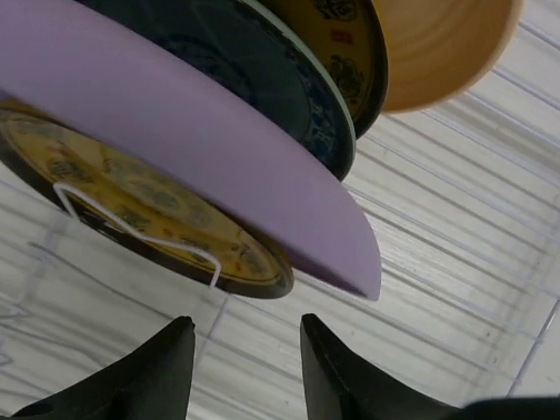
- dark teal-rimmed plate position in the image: x=270, y=77
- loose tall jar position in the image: Loose tall jar not visible.
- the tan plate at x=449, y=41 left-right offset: Right 73 mm.
